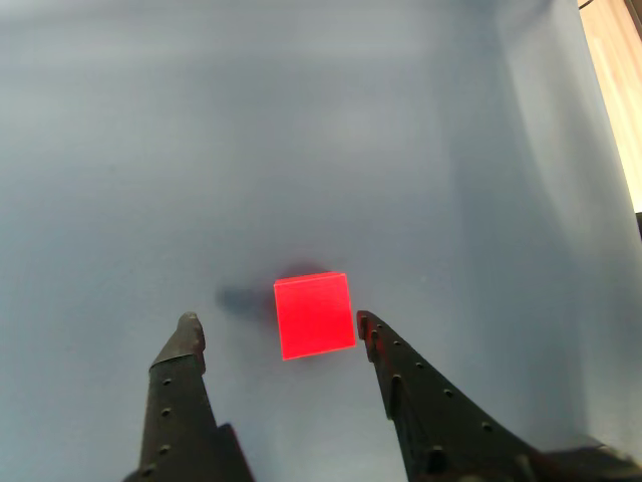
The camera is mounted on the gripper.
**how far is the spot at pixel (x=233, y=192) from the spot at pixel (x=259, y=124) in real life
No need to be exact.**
around 0.05 meters

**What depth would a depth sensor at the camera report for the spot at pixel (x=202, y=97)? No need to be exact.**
around 0.16 meters

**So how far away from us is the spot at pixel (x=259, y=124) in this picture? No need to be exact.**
around 0.16 meters

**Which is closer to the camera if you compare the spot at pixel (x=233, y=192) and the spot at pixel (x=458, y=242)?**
the spot at pixel (x=233, y=192)

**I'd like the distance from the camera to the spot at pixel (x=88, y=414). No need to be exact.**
around 0.13 meters

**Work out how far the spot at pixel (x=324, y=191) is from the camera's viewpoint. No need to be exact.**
around 0.17 meters

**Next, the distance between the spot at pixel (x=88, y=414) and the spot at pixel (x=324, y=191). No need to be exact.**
around 0.19 meters

